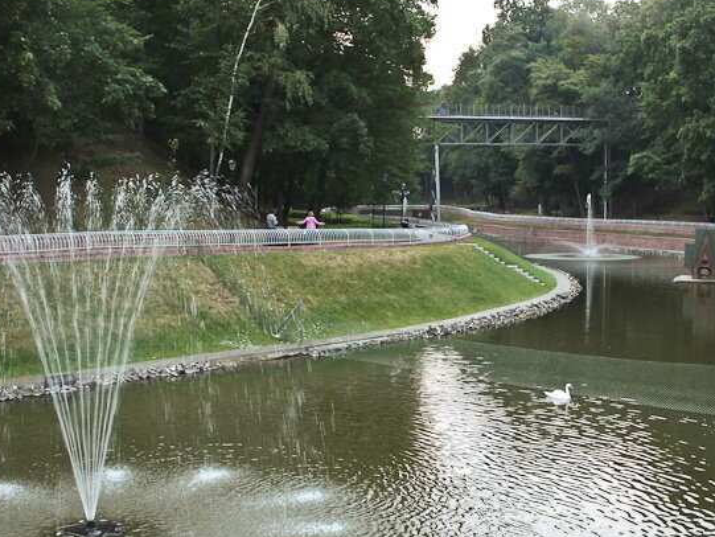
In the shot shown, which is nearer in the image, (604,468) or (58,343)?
(604,468)

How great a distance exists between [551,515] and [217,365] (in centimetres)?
1536

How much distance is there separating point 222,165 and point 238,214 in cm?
466

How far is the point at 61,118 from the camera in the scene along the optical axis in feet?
126

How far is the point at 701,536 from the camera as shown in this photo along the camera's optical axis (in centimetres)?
1454

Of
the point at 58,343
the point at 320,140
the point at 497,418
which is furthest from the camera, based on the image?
the point at 320,140

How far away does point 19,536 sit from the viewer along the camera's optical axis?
1484 centimetres

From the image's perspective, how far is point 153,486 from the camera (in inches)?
681

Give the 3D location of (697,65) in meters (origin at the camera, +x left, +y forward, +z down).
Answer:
(-27.53, 72.10, -16.43)

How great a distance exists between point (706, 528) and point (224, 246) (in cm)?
2521

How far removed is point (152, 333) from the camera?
29981 millimetres

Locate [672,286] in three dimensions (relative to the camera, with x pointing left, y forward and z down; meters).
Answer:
(-18.79, 52.85, 1.07)

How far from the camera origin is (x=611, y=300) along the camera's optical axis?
47.0 metres

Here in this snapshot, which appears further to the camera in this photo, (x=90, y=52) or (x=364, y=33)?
(x=364, y=33)

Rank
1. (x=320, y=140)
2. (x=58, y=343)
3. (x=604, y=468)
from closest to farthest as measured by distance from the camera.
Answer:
(x=604, y=468), (x=58, y=343), (x=320, y=140)

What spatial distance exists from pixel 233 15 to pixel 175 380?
24454 mm

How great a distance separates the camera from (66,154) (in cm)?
4858

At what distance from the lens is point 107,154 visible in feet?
161

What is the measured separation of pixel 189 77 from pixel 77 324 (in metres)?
24.8

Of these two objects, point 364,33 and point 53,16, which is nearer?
point 53,16

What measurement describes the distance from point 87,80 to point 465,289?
19.8m

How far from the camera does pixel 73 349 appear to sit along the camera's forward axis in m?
28.2

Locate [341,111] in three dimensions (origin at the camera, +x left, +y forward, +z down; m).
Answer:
(0.85, 49.72, -8.62)
